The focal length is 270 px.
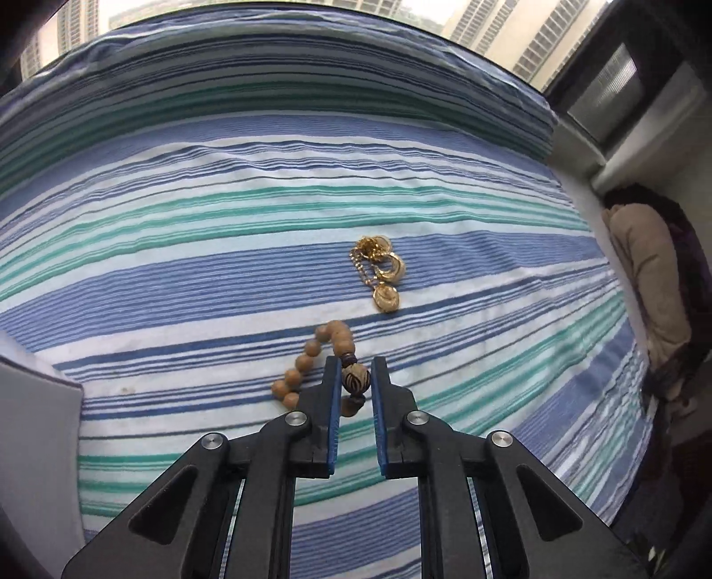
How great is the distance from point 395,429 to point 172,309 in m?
0.160

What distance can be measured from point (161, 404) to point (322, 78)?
37.9 cm

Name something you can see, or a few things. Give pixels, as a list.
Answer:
- wooden bead bracelet (307, 356)

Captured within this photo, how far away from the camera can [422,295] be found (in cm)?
21.1

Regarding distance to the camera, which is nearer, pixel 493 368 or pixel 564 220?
pixel 493 368

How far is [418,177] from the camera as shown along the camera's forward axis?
0.266 m

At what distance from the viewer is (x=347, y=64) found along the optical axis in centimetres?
26.1

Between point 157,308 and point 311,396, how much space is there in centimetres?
13.8

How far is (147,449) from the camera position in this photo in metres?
0.115

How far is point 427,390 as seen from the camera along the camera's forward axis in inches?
7.19

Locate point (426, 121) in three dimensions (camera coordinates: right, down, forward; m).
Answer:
(0.103, -0.248, 0.326)

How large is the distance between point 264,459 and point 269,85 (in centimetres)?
36.7

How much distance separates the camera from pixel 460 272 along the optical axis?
9.10 inches

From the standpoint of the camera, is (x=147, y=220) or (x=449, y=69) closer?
(x=147, y=220)

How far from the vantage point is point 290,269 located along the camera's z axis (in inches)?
7.46

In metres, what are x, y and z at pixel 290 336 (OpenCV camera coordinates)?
(-0.040, 0.027, 0.172)

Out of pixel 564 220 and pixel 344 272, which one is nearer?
pixel 344 272

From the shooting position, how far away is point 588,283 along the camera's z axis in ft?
1.016
